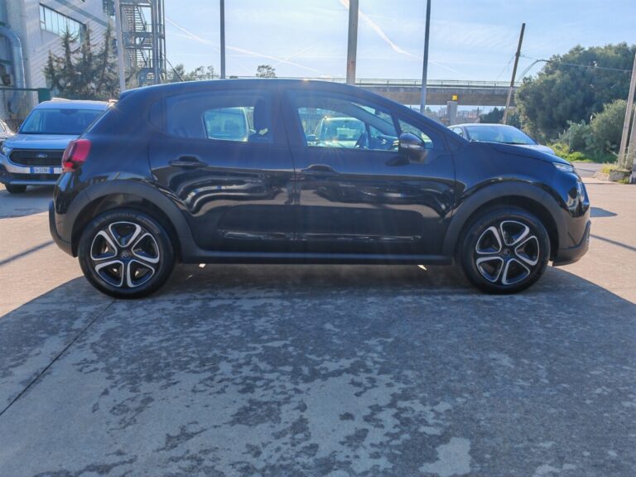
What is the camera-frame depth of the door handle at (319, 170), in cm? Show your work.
Edges: (301, 171), (336, 172)
Physical span across the view ≈ 22.5 cm
Span in pixels = √((336 - 301)² + (172 - 171)²) = 35 px
Focal length ≈ 500 px
Depth = focal length × physical span / span in pixels = 500 × 22.5 / 35 = 321.4 cm
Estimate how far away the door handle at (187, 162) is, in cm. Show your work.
Edges: (168, 162), (204, 163)
Physical span across the view ≈ 22.6 cm
Span in pixels = √((204 - 168)² + (163 - 162)²) = 36 px
Depth = focal length × physical span / span in pixels = 500 × 22.6 / 36 = 313.9 cm
